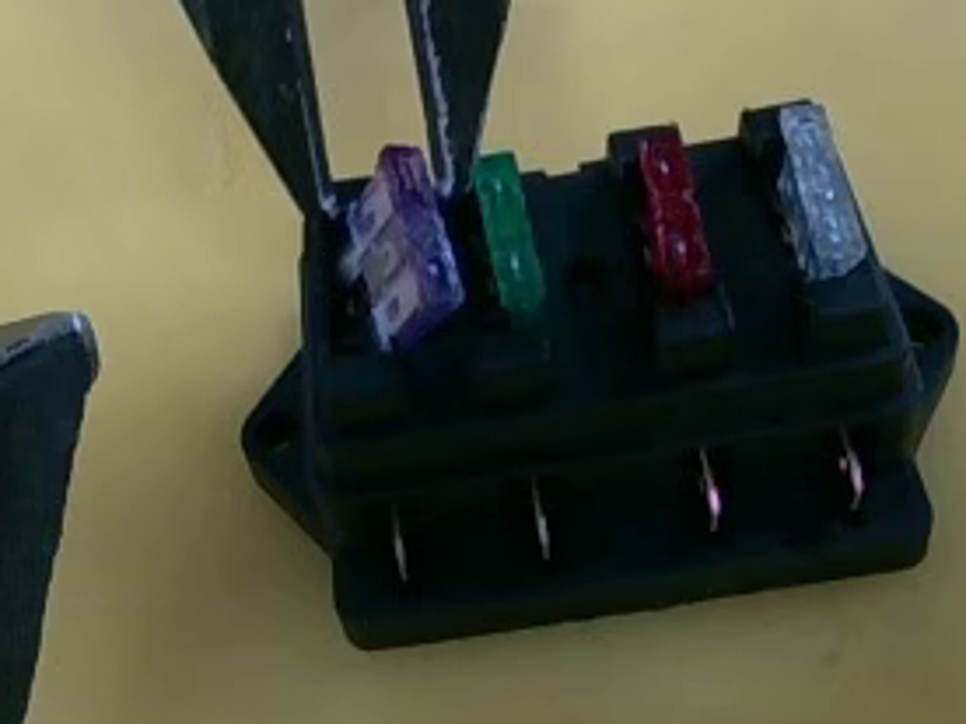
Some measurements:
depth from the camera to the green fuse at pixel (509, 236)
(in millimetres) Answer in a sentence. Seen from the camera, the green fuse at pixel (509, 236) lies at a depth of 139 millimetres.
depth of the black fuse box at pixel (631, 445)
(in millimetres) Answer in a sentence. Seen from the camera, the black fuse box at pixel (631, 445) lies at a depth of 137 millimetres.
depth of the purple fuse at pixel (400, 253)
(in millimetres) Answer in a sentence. Seen from the camera, the purple fuse at pixel (400, 253) lies at a depth of 142 millimetres.
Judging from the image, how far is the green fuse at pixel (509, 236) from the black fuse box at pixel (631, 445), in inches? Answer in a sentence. Going straight from the green fuse at pixel (509, 236) to the black fuse box at pixel (631, 445) covers 0.9 inches.
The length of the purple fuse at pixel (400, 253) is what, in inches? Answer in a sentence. The object referred to as the purple fuse at pixel (400, 253) is roughly 0.7 inches long.
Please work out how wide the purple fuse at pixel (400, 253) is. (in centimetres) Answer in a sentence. The real width of the purple fuse at pixel (400, 253) is roughly 1.2 centimetres.
